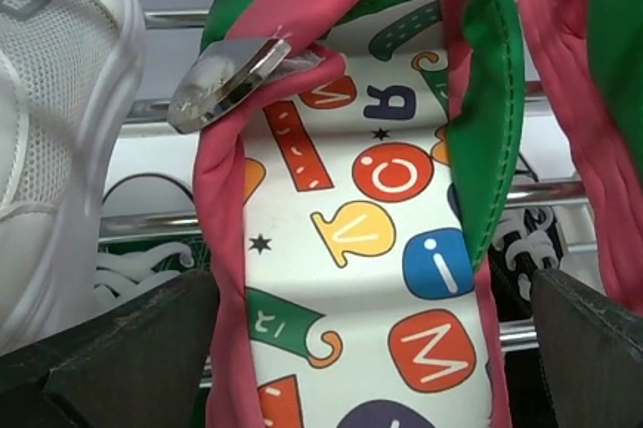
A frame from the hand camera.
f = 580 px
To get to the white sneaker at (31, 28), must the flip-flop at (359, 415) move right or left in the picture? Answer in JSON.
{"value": "left"}
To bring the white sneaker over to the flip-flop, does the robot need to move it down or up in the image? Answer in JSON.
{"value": "down"}
